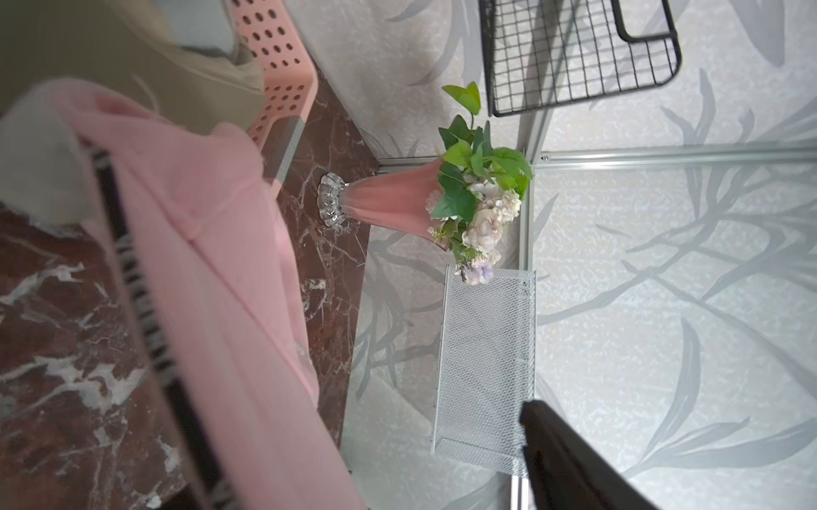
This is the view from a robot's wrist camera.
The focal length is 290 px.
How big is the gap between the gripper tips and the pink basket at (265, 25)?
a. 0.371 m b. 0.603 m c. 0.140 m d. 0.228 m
a
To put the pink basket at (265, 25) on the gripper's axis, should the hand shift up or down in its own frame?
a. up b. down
a
